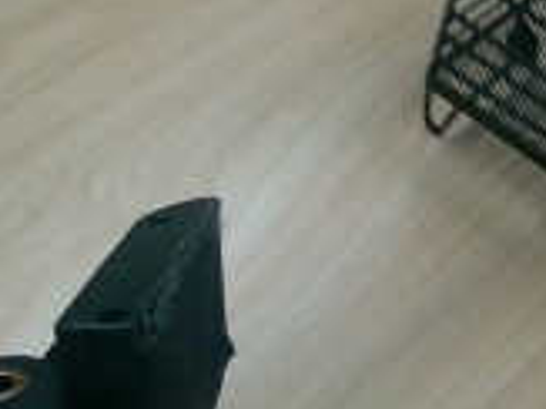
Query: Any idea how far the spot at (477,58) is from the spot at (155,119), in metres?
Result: 0.129 m
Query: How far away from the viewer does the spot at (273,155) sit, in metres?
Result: 0.275 m
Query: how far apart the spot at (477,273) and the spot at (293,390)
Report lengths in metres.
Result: 0.078 m
